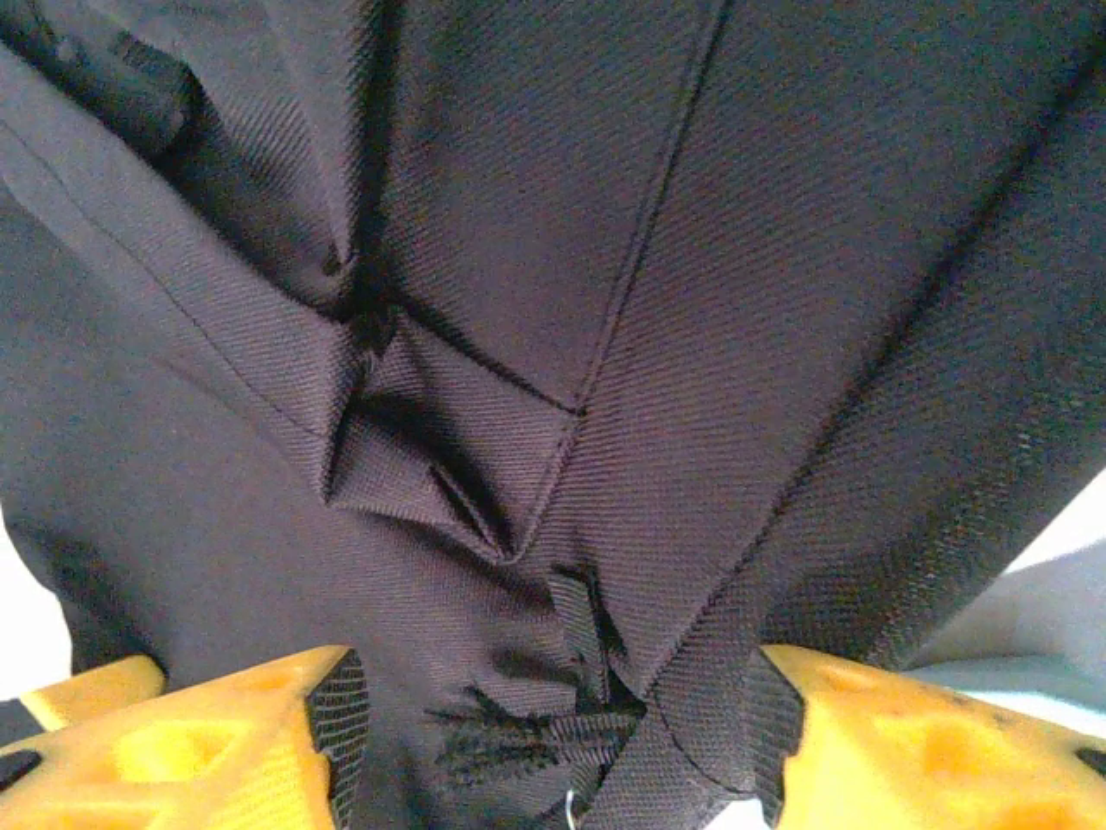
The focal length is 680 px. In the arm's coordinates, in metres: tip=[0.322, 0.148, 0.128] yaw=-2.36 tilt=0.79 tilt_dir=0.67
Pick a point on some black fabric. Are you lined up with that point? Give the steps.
Black fabric: pixel (697, 306)
Going straight down, the gripper lands at: (673, 595)
Error right in the picture ≈ -0.004 m
Error up in the picture ≈ 0.045 m
Picture right, in the arm's axes = (cos(yaw), sin(yaw)) = (cos(-2.36), sin(-2.36)) = (-0.710, -0.704)
Picture up, in the arm's axes = (-sin(yaw), cos(yaw)) = (0.704, -0.710)
Move = error right · picture right + error up · picture up = -0.004 · (-0.710, -0.704) + 0.045 · (0.704, -0.710) = (0.035, -0.029) m
Goal = tip + move = (0.322, 0.148) + (0.035, -0.029) = (0.357, 0.119) m
Length of the move = √(0.035² + (-0.029)²) = 0.045 m
Lined up (within 0.02 m)? 0.045 ≥ 0.02, so no
